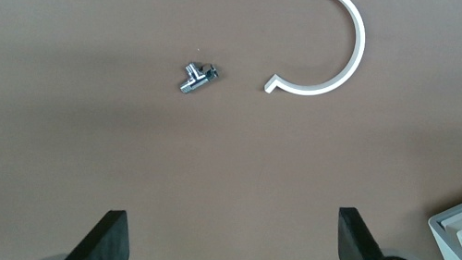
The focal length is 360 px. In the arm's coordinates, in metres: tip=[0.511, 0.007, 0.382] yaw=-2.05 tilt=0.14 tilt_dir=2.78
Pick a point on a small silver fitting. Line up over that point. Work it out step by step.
Small silver fitting: at (200, 73)
Where the gripper would land: (246, 64)
Offset right in the image ≈ -0.066 m
Offset up in the image ≈ -0.010 m
Image right, in the arm's axes = (cos(yaw), sin(yaw)) = (cos(-2.05), sin(-2.05)) = (-0.461, -0.887)
Image up, in the arm's axes = (-sin(yaw), cos(yaw)) = (0.887, -0.461)
Move = offset right × image right + offset up × image up = -0.066 × (-0.461, -0.887) + (-0.010) × (0.887, -0.461) = (0.022, 0.063) m
Target = tip + move = (0.511, 0.007) + (0.022, 0.063) = (0.533, 0.070) m
Length of the move = √(0.022² + 0.063²) = 0.067 m
Lined up to begin with (within 0.02 m)? 0.067 ≥ 0.02, so no
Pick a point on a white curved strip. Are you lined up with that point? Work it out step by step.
White curved strip: at (307, 91)
Where the gripper would land: (246, 64)
Offset right in the image ≈ 0.091 m
Offset up in the image ≈ -0.040 m
Image right, in the arm's axes = (cos(yaw), sin(yaw)) = (cos(-2.05), sin(-2.05)) = (-0.461, -0.887)
Image up, in the arm's axes = (-sin(yaw), cos(yaw)) = (0.887, -0.461)
Move = offset right × image right + offset up × image up = 0.091 × (-0.461, -0.887) + (-0.040) × (0.887, -0.461) = (-0.077, -0.062) m
Target = tip + move = (0.511, 0.007) + (-0.077, -0.062) = (0.434, -0.055) m
Length of the move = √((-0.077)² + (-0.062)²) = 0.099 m
Lined up (within 0.02 m)? 0.099 ≥ 0.02, so no
